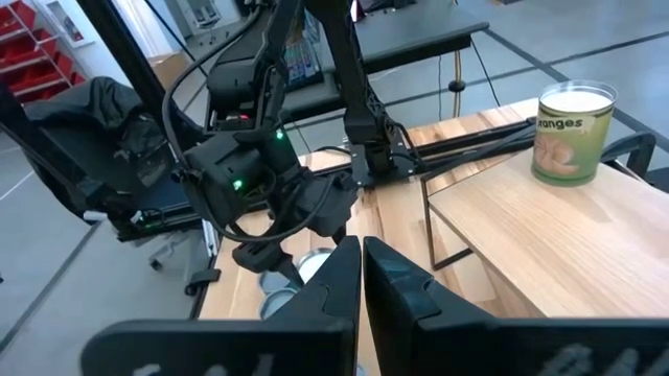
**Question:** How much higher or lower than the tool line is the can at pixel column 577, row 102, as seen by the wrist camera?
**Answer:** Up 1.8 centimetres.

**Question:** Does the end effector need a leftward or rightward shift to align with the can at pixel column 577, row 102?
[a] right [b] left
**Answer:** a

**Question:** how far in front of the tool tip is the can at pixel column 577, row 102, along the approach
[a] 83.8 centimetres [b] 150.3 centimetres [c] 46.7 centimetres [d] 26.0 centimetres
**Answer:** d

